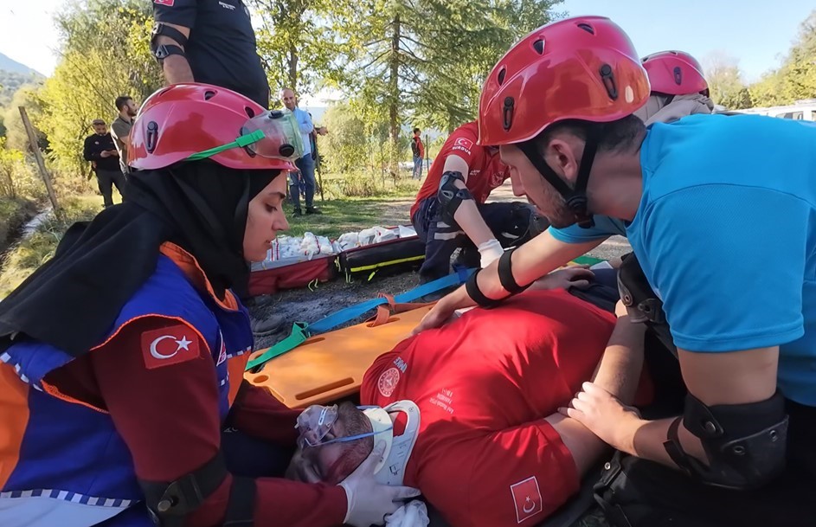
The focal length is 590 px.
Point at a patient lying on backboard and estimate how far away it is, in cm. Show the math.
Pixel: (481, 408)
Opposite edges: (292, 476), (642, 351)
Size in pixels = √((642 - 292)² + (476 - 351)²) = 372 px
Real size ≈ 71.3 cm
Depth = focal length × real size / size in pixels = 590 × 71.3 / 372 = 113.1 cm
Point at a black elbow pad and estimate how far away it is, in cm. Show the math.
Pixel: (734, 442)
Opposite edges: (664, 445), (787, 440)
Size in pixels = √((787 - 664)² + (445 - 440)²) = 123 px
Real size ≈ 18.3 cm
Depth = focal length × real size / size in pixels = 590 × 18.3 / 123 = 87.8 cm
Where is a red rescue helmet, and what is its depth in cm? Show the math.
Pixel: (562, 80)
Opposite edges: (478, 112), (636, 53)
Size in pixels = √((636 - 478)² + (112 - 53)²) = 169 px
Real size ≈ 27.8 cm
Depth = focal length × real size / size in pixels = 590 × 27.8 / 169 = 97.1 cm
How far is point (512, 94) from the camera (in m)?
0.984
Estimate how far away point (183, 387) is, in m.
0.851
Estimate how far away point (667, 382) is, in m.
1.197
